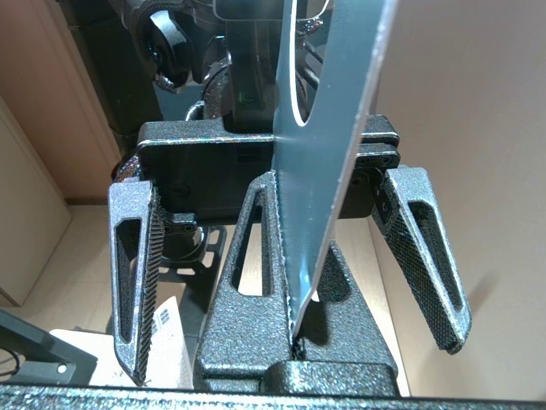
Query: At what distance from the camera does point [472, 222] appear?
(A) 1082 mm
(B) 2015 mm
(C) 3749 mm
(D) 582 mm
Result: D
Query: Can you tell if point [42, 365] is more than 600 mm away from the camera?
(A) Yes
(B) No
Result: B
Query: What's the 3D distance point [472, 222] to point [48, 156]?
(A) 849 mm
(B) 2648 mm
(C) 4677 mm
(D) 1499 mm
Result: D
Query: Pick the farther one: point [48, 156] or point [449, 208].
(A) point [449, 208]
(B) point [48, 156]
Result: B
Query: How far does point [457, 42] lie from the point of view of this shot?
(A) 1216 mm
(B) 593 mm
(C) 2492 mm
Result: B
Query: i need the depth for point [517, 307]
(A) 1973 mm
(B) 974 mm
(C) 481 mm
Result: C
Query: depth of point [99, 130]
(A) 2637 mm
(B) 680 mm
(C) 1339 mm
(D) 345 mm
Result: C
